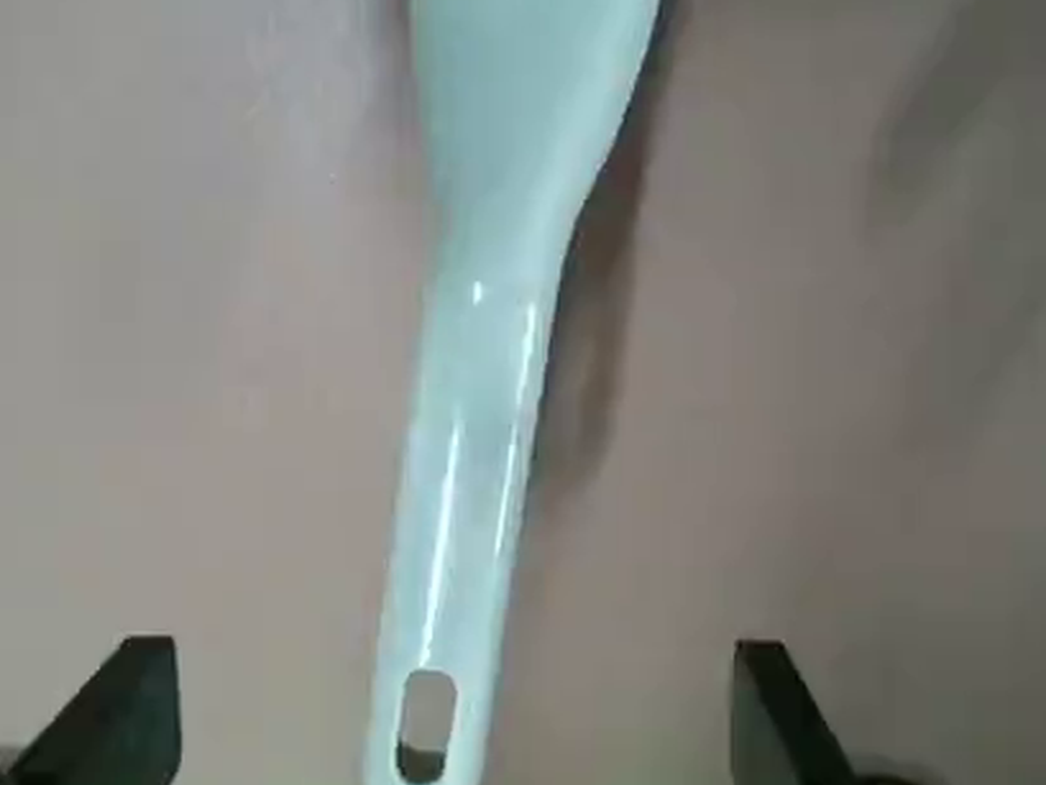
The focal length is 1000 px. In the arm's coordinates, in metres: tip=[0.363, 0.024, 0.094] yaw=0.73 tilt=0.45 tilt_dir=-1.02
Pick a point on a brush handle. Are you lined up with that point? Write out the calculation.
Brush handle: pixel (484, 354)
Spot straight below the gripper: (490, 491)
Gap right in the image ≈ -0.003 m
Gap up in the image ≈ 0.023 m
Image right, in the arm's axes = (cos(yaw), sin(yaw)) = (cos(0.73), sin(0.73)) = (0.745, 0.667)
Image up, in the arm's axes = (-sin(yaw), cos(yaw)) = (-0.667, 0.745)
Move = gap right × image right + gap up × image up = -0.003 × (0.745, 0.667) + 0.023 × (-0.667, 0.745) = (-0.018, 0.015) m
New position = tip + move = (0.363, 0.024) + (-0.018, 0.015) = (0.345, 0.039) m
Length of the move = √((-0.018)² + 0.015²) = 0.023 m
Lined up (within 0.02 m)? 0.023 ≥ 0.02, so no
